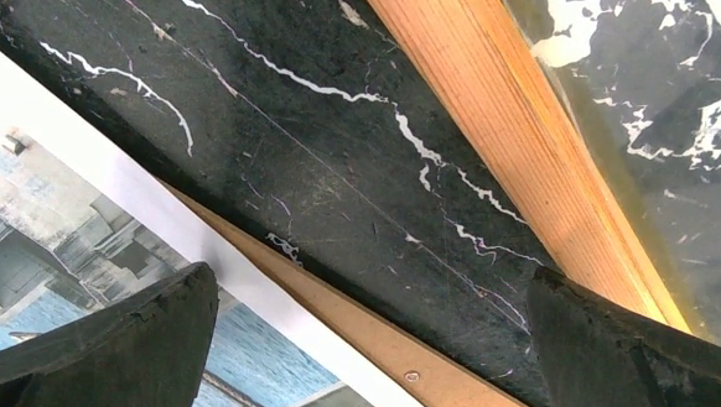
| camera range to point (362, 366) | 174 mm. |
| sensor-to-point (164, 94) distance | 128 mm. |
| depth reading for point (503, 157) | 131 mm. |
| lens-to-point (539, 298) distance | 136 mm. |
